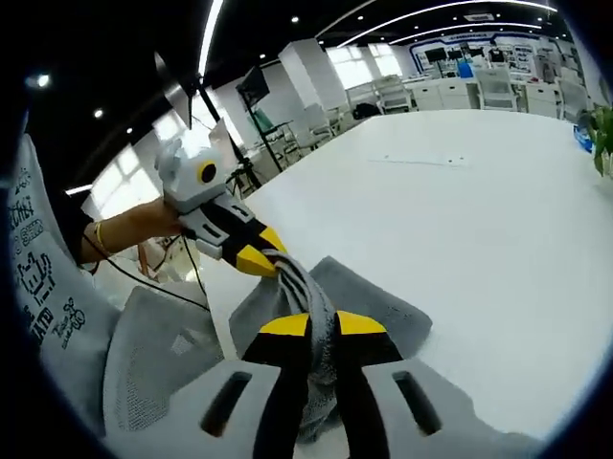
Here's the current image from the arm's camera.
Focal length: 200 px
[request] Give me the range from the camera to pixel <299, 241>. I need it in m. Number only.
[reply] 0.40
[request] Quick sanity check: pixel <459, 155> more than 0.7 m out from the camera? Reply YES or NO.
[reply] NO.
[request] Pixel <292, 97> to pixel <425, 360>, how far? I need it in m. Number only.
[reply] 5.72
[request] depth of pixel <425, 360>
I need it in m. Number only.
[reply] 0.14
